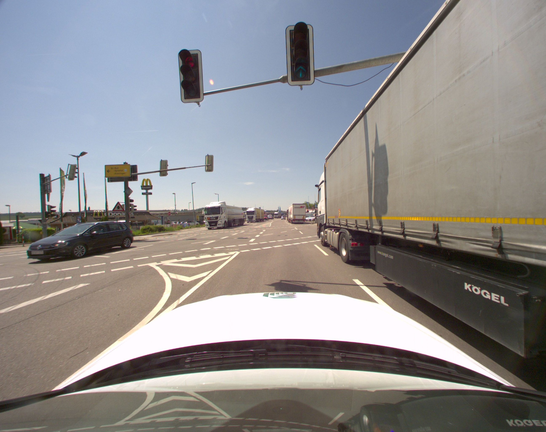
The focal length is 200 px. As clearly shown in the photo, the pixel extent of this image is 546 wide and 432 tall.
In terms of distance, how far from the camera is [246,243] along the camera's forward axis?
11.6 meters

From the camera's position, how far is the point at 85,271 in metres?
6.09

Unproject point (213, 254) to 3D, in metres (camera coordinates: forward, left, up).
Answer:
(8.36, 2.60, -1.59)

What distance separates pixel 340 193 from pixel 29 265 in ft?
39.7

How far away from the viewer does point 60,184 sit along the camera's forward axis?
26.2 m

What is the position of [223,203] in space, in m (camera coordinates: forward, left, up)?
(29.80, 7.80, 1.66)

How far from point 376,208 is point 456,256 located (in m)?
1.56

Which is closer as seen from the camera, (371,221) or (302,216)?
(371,221)

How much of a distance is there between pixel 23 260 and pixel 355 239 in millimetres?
14472

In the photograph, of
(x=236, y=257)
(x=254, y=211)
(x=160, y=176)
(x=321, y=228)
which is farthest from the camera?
(x=254, y=211)

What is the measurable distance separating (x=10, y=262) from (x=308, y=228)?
21648 millimetres

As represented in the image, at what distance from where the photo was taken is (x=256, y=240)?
13.2 meters

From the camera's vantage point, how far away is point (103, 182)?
106 feet

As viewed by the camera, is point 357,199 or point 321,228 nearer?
point 357,199

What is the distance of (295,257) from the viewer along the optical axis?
24.3 ft

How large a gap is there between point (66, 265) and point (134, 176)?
36.9 feet

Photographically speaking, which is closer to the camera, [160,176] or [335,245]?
[335,245]

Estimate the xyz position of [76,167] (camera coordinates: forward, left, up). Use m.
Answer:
(16.85, 16.52, 3.86)

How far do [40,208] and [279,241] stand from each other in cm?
2125

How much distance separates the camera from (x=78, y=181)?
20566mm

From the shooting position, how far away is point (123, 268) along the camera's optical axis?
6.29 m

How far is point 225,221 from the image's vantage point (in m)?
28.7

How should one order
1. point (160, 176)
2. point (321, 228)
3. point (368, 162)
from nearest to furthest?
point (368, 162) → point (321, 228) → point (160, 176)
